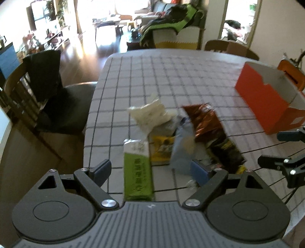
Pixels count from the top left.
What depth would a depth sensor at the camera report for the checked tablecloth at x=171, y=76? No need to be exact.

Approximately 17 in.

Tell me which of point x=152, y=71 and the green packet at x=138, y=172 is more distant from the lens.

Point x=152, y=71.

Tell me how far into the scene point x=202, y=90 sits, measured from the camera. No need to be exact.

Approximately 16 in.

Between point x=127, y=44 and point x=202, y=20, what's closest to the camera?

Point x=202, y=20.

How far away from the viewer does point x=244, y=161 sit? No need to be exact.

Approximately 9 in.

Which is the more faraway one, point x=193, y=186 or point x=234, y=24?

Point x=234, y=24.

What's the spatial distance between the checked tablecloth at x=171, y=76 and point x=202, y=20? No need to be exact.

Approximately 78 in.

